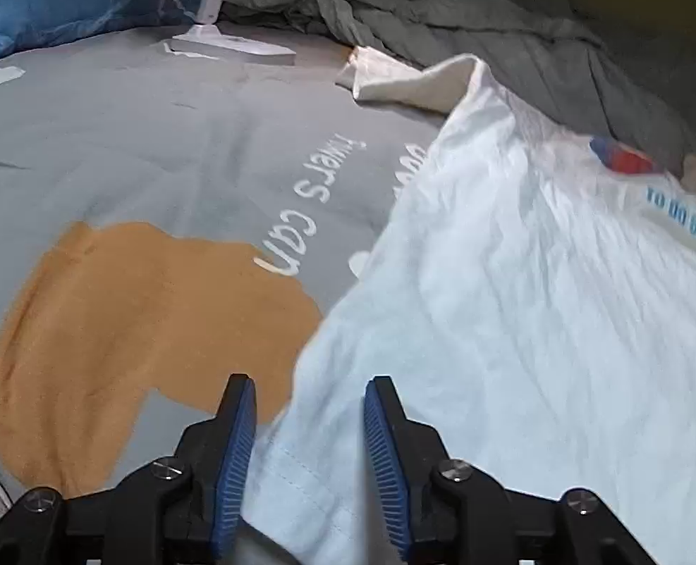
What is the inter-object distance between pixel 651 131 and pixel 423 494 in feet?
2.344

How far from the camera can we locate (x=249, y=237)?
0.172 metres

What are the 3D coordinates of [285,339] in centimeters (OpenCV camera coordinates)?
(-2.1, 1.9, 14.5)

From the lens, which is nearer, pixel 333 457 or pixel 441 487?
pixel 441 487

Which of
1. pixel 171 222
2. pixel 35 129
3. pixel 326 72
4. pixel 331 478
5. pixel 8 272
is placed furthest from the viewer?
pixel 326 72

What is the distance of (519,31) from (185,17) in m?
0.554

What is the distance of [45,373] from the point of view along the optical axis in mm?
114

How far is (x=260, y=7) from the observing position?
0.588 metres

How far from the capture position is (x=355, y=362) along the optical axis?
12.7cm

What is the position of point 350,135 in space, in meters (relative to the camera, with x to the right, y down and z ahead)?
(0.003, -0.100, 0.285)

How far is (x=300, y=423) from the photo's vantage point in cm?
11.2

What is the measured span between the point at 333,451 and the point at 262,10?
27.78 inches

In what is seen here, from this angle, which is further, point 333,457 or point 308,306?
point 308,306

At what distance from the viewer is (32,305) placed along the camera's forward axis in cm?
12.5

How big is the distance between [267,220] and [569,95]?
0.615m

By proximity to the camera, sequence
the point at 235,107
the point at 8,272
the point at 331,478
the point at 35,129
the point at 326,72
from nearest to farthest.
the point at 331,478 → the point at 8,272 → the point at 35,129 → the point at 235,107 → the point at 326,72

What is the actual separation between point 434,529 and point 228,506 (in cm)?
4.0

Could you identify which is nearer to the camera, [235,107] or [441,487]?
[441,487]

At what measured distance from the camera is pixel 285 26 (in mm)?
641

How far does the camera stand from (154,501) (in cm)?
6.4

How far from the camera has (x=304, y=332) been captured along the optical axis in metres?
0.147

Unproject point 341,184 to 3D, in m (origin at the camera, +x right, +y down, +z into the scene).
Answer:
(-0.003, -0.051, 0.220)

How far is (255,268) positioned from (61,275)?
75 mm
